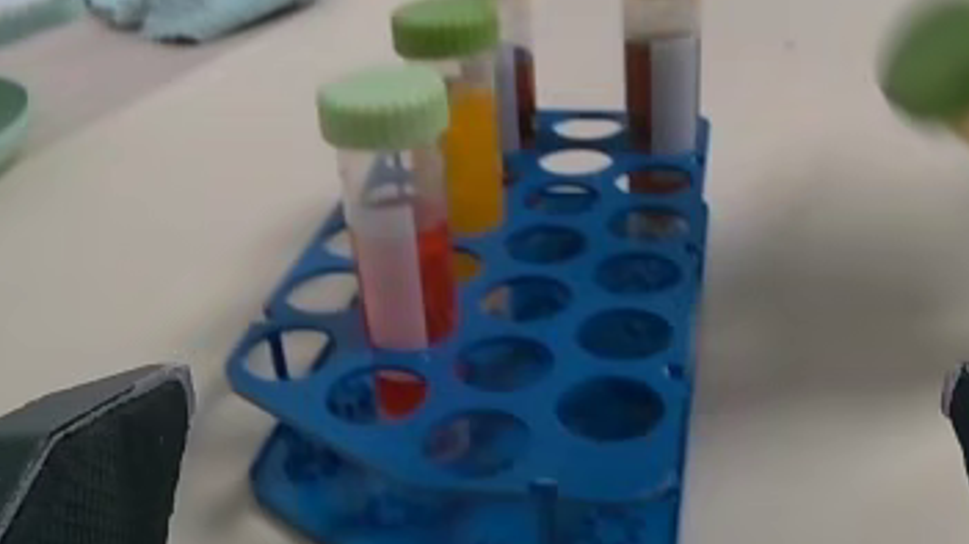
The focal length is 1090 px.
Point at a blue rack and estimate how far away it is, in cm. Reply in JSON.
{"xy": [539, 415], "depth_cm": 27.4}
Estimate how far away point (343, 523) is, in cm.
30.4
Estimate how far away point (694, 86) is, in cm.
40.1
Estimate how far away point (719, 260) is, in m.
0.422
